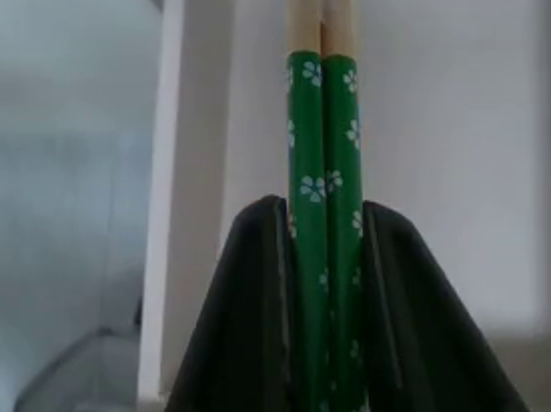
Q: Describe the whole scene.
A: Two slim green sticks decorated with white flowers lie side by side between the dark fingers of a gripper, with their light wooden ends pointing toward the top of the picture. Behind them is a plain whitish surface with a raised pale edge on the left. Beyond that edge is a blurry blue-grey area with a dim, rounded, see-through-looking shape near the bottom left corner.
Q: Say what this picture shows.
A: A dark gripper is closed around a pair of green chopstick-like sticks with a white flower pattern and bare wooden ends, above a pale, white-sided surface.
Q: Report the depth value at the spot at pixel (467,213).
A: 61.1 centimeters.
